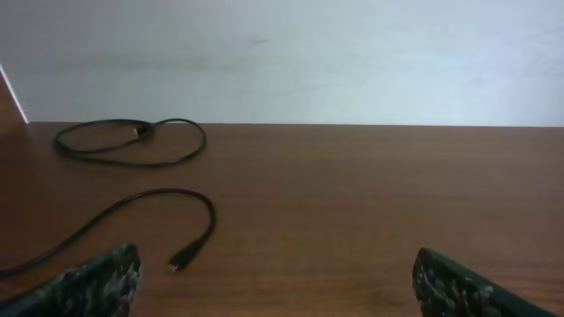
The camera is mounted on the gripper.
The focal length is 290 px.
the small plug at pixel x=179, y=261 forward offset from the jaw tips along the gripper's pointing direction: 15.2 cm
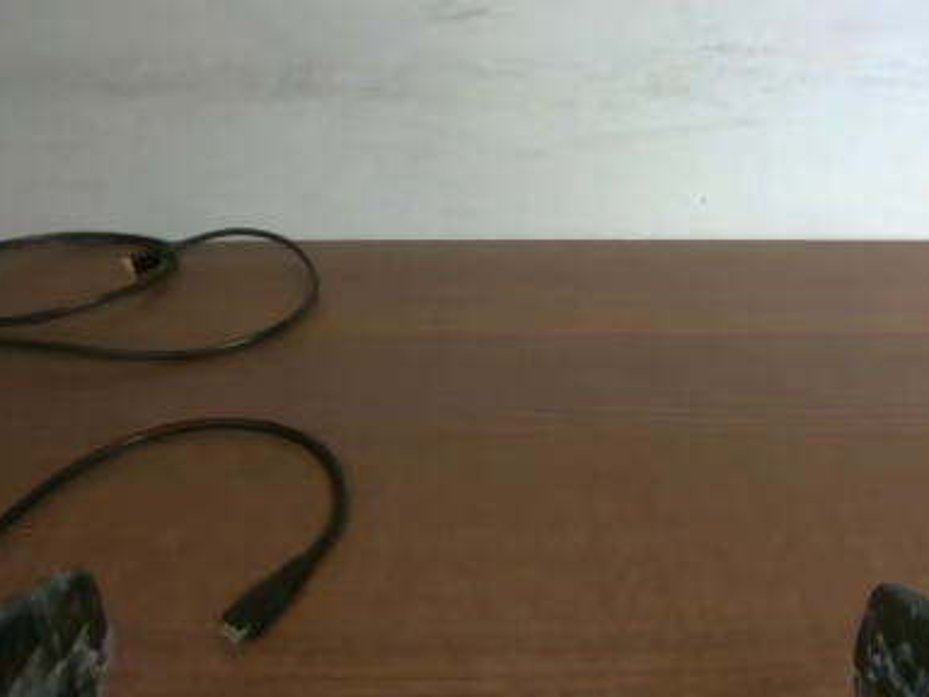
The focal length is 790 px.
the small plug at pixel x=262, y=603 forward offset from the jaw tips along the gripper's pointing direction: 16.1 cm
